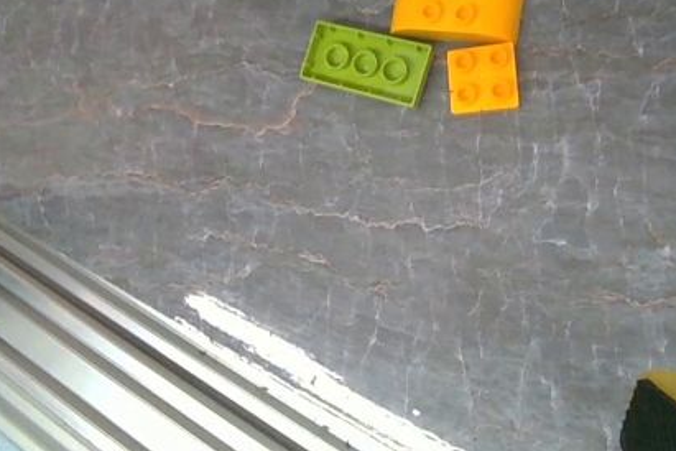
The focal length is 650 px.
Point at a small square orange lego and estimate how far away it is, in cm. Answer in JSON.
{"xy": [484, 76], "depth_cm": 30.8}
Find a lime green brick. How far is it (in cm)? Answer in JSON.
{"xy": [385, 68], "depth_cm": 32.8}
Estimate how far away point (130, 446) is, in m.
0.366
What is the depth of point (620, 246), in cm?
28.6
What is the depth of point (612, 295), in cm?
28.4
